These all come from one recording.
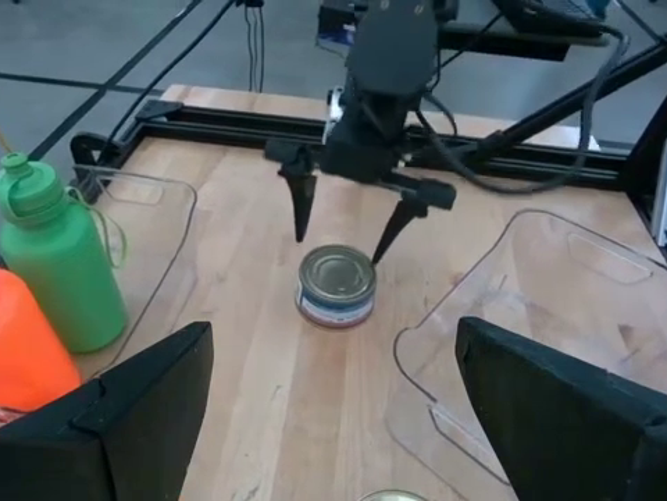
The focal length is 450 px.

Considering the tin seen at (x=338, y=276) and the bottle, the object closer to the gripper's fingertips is the bottle.
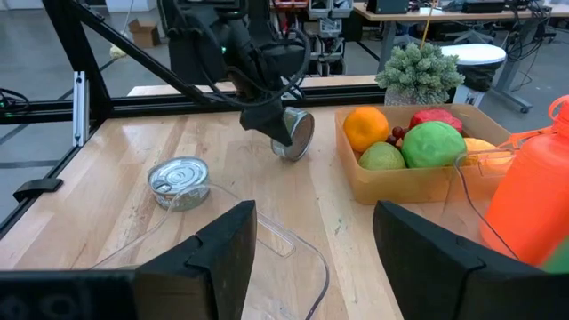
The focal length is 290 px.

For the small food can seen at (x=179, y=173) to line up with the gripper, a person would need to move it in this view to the right.
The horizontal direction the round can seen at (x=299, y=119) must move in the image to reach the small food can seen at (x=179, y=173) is left.
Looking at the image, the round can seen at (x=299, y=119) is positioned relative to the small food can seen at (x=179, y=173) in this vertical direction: up.
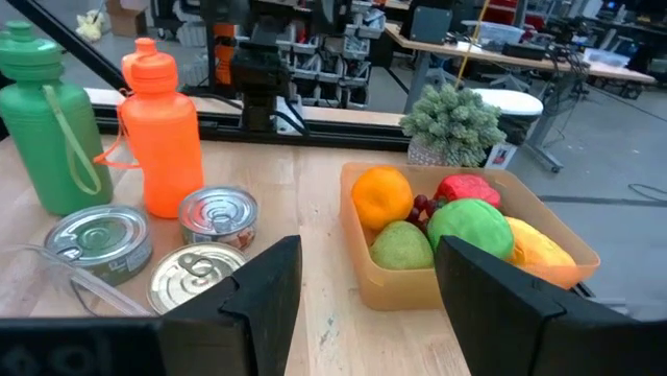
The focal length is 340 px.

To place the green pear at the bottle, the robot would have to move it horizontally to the left in the image.
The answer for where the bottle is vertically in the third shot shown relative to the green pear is up.
